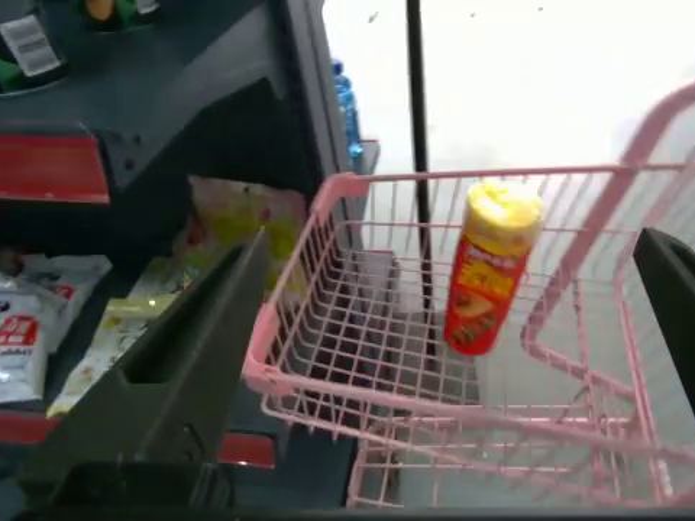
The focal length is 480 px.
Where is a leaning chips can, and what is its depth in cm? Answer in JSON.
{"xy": [481, 284], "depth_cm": 46.7}
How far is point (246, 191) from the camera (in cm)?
60.3
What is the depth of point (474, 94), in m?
2.277
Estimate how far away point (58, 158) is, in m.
0.282
